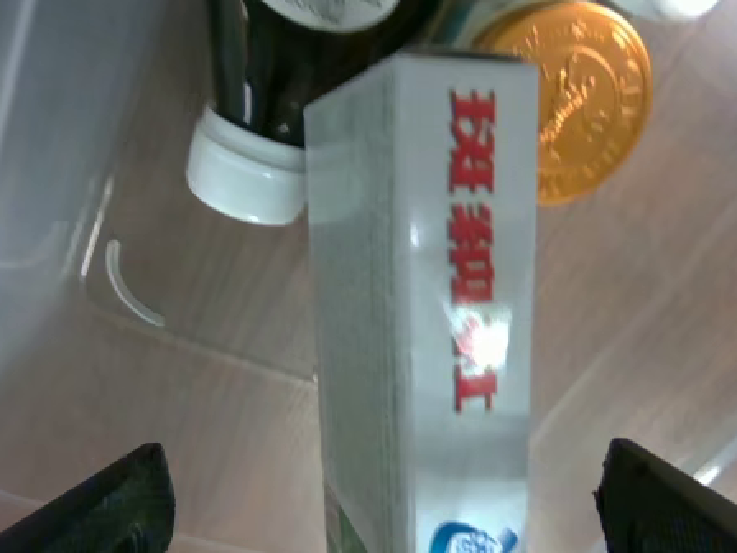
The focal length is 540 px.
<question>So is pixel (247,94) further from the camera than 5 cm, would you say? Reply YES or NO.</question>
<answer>YES</answer>
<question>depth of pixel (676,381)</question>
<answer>22 cm</answer>
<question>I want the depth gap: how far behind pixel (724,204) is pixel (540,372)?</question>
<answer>3 cm</answer>
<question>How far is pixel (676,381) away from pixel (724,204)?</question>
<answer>8 cm</answer>
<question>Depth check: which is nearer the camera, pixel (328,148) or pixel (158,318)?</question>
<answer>Pixel (328,148)</answer>
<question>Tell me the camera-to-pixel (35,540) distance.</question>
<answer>6 cm</answer>
